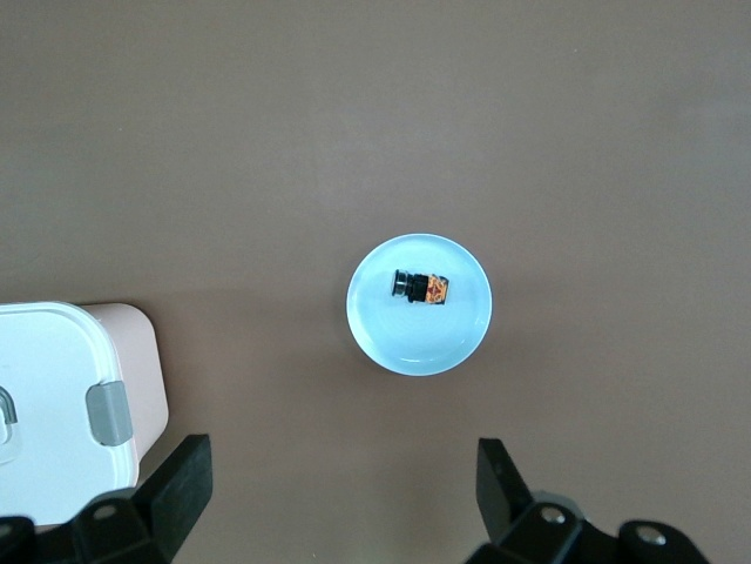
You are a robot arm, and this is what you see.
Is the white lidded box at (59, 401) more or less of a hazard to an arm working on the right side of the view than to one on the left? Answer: less
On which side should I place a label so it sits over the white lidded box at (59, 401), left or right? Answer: left
